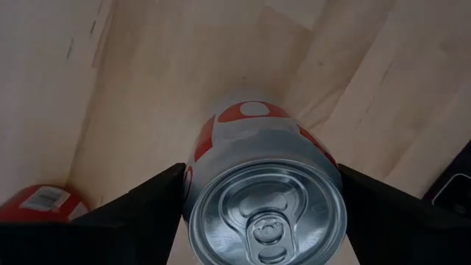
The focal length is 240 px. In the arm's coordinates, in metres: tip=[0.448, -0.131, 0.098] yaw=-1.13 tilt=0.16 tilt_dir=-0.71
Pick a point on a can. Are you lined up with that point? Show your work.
Can: pixel (266, 213)
Going straight down, the gripper lands at: (259, 176)
Offset right in the picture ≈ -0.004 m
Offset up in the picture ≈ -0.001 m
Picture right, in the arm's axes = (cos(yaw), sin(yaw)) = (cos(-1.13), sin(-1.13)) = (0.427, -0.904)
Picture up, in the arm's axes = (-sin(yaw), cos(yaw)) = (0.904, 0.427)
Move = offset right * picture right + offset up * picture up = -0.004 * (0.427, -0.904) + (-0.001) * (0.904, 0.427) = (-0.003, 0.003) m
Target = tip + move = (0.448, -0.131) + (-0.003, 0.003) = (0.445, -0.128) m
Length of the move = sqrt((-0.003)^2 + 0.003^2) = 0.004 m
Lined up (within 0.02 m)? 0.004 < 0.02, so yes
